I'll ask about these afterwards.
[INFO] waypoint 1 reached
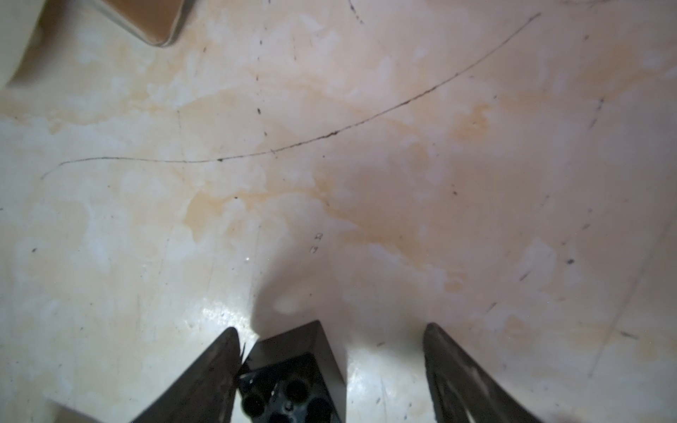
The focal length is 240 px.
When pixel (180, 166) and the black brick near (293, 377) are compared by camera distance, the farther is pixel (180, 166).
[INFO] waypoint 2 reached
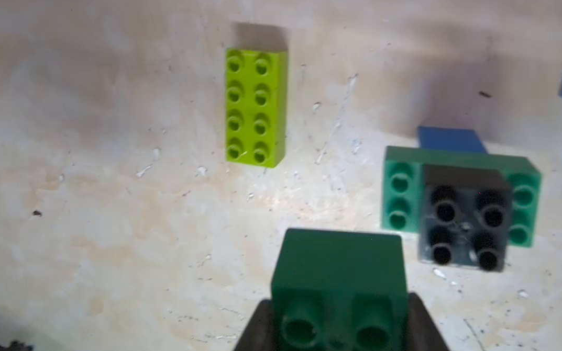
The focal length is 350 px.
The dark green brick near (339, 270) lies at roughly 87 mm from the camera.
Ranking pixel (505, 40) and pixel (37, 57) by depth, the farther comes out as pixel (37, 57).
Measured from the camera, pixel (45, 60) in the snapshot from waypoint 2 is 268 mm away.
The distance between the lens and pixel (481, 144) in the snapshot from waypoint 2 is 166 mm.
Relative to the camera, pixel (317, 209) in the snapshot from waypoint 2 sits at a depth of 235 mm.
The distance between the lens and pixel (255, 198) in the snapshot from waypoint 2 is 248 mm.
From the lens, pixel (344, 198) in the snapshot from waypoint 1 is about 96 mm away.
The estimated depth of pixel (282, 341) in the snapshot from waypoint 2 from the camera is 91 mm.
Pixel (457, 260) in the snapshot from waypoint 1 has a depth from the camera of 94 mm.
